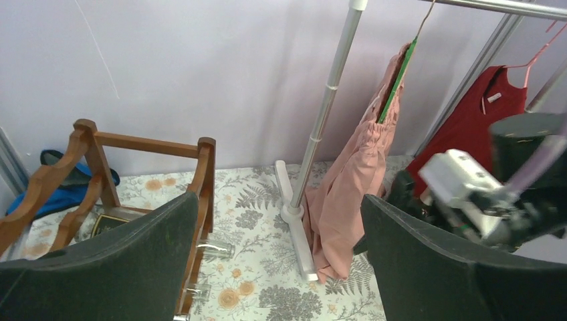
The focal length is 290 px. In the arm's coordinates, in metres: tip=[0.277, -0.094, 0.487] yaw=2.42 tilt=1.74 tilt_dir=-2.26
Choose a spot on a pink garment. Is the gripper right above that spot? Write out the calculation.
Pink garment: at (353, 177)
Where the gripper would land: below the picture
Error right in the picture ≈ 0.138 m
Error up in the picture ≈ 0.214 m
Picture right, in the arm's axes = (cos(yaw), sin(yaw)) = (cos(2.42), sin(2.42)) = (-0.751, 0.661)
Picture up, in the arm's axes = (-sin(yaw), cos(yaw)) = (-0.661, -0.751)
Move = error right * picture right + error up * picture up = 0.138 * (-0.751, 0.661) + 0.214 * (-0.661, -0.751) = (-0.245, -0.069) m
Goal = tip + move = (0.277, -0.094) + (-0.245, -0.069) = (0.032, -0.163) m
Distance to move = sqrt((-0.245)^2 + (-0.069)^2) = 0.255 m
Lined up (within 0.02 m)? 0.255 >= 0.02, so no
